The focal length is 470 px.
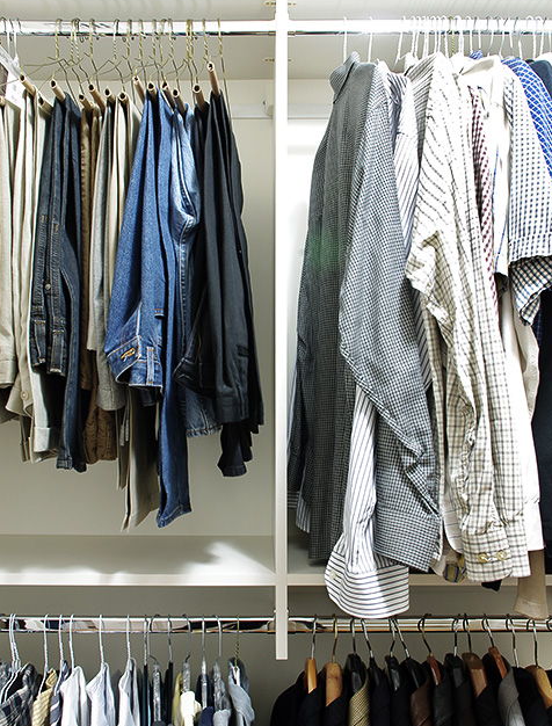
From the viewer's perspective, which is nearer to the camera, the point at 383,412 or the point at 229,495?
the point at 383,412

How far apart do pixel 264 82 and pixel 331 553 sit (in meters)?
1.15

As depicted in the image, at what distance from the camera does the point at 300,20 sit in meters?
1.01

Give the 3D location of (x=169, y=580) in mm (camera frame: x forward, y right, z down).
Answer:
(908, -207, 423)

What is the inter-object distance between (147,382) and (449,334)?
0.46 meters

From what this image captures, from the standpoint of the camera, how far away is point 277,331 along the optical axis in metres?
0.83

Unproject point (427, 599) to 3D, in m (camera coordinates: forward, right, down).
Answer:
(1.20, 0.39, 0.60)

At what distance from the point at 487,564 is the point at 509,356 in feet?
0.98

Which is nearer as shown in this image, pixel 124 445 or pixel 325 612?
pixel 124 445

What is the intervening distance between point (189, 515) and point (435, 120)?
1.02m

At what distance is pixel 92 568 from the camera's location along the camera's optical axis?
96 cm

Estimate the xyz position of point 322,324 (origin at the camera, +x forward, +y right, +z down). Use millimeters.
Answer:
(864, 86, -71)

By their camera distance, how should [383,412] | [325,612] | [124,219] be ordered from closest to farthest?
[383,412] < [124,219] < [325,612]

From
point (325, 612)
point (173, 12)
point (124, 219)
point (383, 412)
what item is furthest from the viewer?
point (325, 612)

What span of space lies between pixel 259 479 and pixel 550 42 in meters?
1.15

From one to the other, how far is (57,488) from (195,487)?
36 cm

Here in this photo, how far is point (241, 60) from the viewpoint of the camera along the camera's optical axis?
1.13 meters

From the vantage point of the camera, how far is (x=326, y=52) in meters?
1.09

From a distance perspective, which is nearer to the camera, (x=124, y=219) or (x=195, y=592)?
(x=124, y=219)

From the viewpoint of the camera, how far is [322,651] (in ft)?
3.98

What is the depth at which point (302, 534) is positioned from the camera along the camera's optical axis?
1070mm

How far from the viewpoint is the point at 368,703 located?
867 mm

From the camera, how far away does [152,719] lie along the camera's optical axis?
887mm
